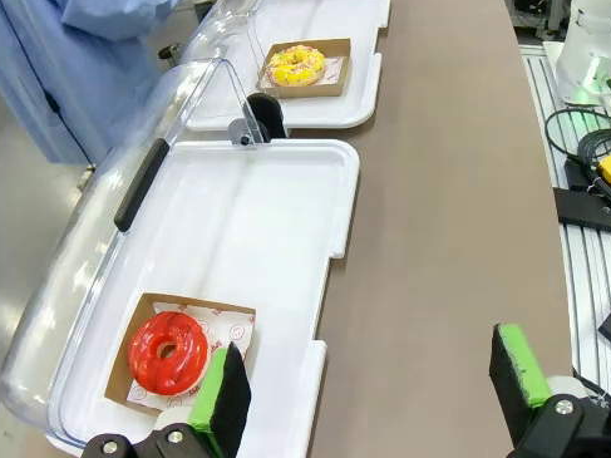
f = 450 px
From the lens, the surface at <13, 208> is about 1.91 meters away.
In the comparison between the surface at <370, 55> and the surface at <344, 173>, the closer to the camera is the surface at <344, 173>.
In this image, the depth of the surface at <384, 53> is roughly 0.78 meters.
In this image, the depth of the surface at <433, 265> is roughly 0.51 meters.
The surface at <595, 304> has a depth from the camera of 0.61 meters.
